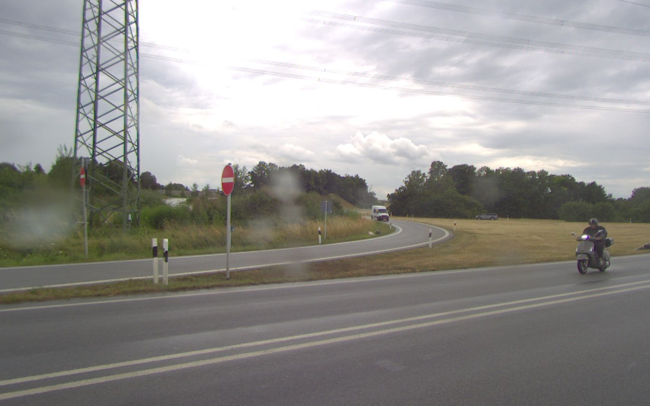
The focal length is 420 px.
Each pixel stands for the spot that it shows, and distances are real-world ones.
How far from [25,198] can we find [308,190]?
31.0m

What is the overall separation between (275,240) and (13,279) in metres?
14.5

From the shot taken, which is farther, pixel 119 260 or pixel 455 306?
pixel 119 260

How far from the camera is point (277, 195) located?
3853 centimetres

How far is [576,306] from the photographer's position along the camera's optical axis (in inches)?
300

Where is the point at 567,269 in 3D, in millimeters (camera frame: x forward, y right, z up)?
(13164, 7474, -1994)

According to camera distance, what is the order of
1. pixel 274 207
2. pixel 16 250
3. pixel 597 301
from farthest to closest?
pixel 274 207 > pixel 16 250 > pixel 597 301

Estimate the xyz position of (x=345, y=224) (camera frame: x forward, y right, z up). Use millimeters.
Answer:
(40279, 1932, -1979)

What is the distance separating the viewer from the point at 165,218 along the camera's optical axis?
30.4 m

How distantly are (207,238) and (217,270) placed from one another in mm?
12815

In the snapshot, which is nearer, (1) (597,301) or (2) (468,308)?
(2) (468,308)

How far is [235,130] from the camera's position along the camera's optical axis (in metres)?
10.5

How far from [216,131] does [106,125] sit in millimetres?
18746

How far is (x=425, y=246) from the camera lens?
22.3 m

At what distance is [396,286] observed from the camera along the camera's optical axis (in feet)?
31.4

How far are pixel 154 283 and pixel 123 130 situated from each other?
17283 millimetres

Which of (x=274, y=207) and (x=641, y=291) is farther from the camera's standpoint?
(x=274, y=207)

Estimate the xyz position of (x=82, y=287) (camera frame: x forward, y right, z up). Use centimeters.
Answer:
(822, -492, -165)

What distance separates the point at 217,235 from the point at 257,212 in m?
9.12

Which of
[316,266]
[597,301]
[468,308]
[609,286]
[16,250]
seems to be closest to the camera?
[468,308]

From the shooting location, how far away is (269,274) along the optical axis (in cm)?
1090

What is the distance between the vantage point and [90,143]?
2511 centimetres

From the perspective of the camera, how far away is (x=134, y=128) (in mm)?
25661
